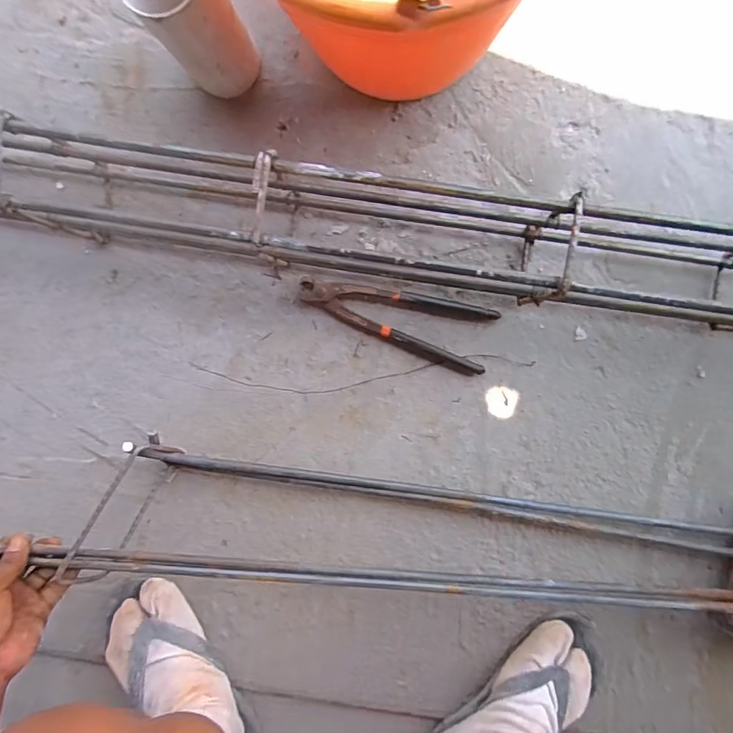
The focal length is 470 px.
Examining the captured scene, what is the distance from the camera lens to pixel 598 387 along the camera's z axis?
1.758 feet

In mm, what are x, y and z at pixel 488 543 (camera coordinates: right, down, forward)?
(144, 209, 550)

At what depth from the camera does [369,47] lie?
0.469 m

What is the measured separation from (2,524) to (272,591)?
344mm

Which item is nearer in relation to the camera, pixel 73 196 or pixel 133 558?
pixel 133 558

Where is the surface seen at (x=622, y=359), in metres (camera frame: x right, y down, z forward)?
(0.293, -0.008, 0.531)

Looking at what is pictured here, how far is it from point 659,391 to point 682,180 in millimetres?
234

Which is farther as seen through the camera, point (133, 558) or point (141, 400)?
point (141, 400)

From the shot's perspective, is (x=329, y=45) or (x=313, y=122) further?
(x=313, y=122)

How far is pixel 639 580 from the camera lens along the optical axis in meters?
0.540

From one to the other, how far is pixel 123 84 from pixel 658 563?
2.684 ft

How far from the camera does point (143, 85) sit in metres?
0.523

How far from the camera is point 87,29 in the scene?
519 millimetres

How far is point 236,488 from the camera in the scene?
0.552m

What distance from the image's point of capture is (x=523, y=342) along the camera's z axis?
532 mm

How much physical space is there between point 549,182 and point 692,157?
158mm

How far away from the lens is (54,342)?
552mm

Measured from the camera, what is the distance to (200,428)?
550mm

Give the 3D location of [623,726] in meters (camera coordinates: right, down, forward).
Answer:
(0.314, 0.440, 0.570)

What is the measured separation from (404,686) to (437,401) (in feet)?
1.155

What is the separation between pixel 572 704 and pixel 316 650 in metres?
0.299
